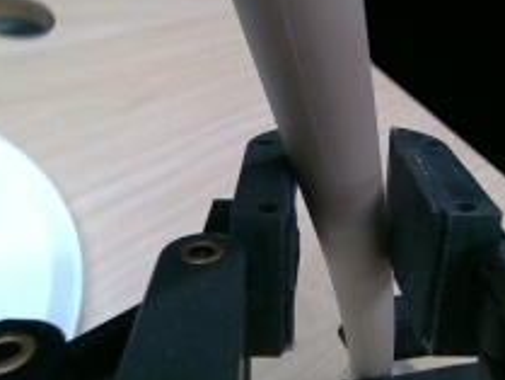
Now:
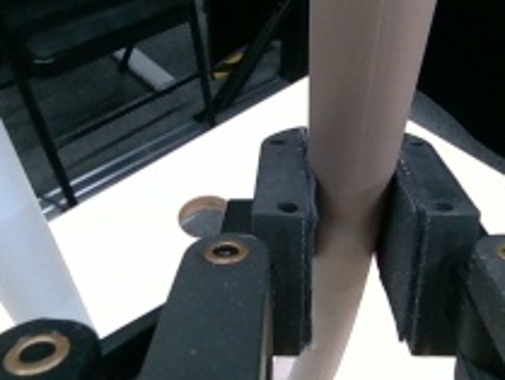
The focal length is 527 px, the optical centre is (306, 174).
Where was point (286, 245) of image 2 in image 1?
on the gripper
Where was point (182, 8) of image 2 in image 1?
out of view
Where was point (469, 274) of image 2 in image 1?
on the gripper
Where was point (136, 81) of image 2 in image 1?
out of view
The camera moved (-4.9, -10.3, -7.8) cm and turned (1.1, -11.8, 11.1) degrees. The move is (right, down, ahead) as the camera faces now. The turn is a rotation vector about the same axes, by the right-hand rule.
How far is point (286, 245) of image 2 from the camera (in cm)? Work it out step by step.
Match in image 1: it moves with the camera, so can't triangulate
Depth by eye ≈ 8.2 cm
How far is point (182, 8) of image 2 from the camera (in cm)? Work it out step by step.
Match in image 1: out of view, so can't triangulate
Depth by eye ≈ 118.2 cm
